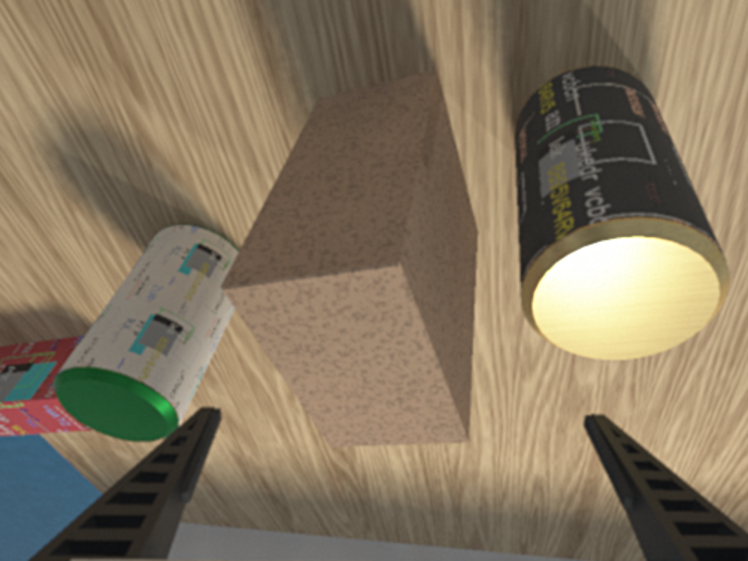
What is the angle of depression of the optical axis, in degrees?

45

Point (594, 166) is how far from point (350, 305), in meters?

0.10

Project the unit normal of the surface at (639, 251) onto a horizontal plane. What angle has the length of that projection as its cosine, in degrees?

90

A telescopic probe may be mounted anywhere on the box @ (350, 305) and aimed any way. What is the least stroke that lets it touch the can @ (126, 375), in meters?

0.09

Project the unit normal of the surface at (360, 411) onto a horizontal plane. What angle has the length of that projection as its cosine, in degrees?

90

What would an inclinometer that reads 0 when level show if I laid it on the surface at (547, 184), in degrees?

90

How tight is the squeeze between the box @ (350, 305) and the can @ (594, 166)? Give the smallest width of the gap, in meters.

0.03

